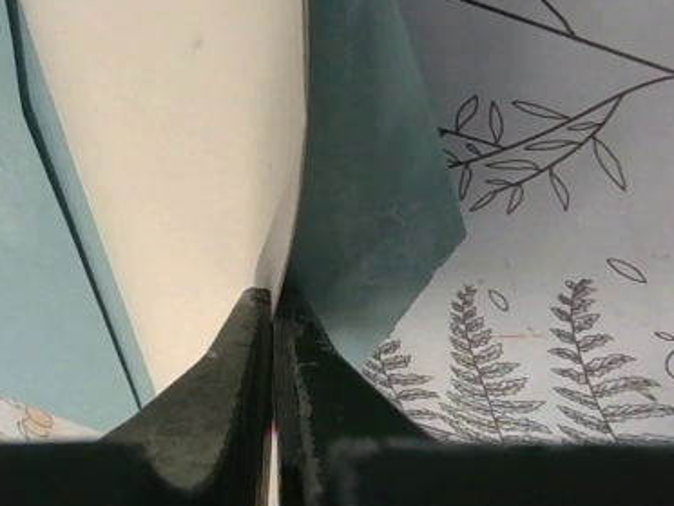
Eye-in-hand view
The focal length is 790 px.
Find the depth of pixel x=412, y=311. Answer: 152 millimeters
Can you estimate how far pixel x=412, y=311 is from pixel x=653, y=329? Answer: 42 millimeters
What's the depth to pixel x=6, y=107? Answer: 152 millimeters
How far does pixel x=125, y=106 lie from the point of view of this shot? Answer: 140 millimeters
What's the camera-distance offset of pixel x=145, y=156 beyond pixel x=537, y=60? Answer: 33 millimeters
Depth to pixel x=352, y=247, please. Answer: 133 millimeters
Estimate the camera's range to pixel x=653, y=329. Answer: 136 millimeters
